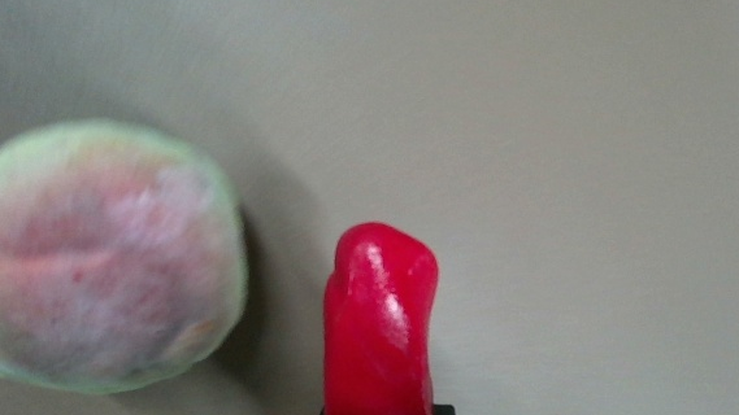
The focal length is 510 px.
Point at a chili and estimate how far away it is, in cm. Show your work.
Position in the image: (379, 376)
Endpoints: (324, 393), (431, 404)
Apparent span = sqrt((431 - 324)**2 + (404 - 393)**2) = 108 px
Real span ~ 2.7 cm
Distance = focal length * real span / apparent span = 510 * 2.7 / 108 = 12.8 cm
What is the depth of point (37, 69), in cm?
16.0
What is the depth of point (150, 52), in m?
0.168
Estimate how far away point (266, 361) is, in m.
0.187
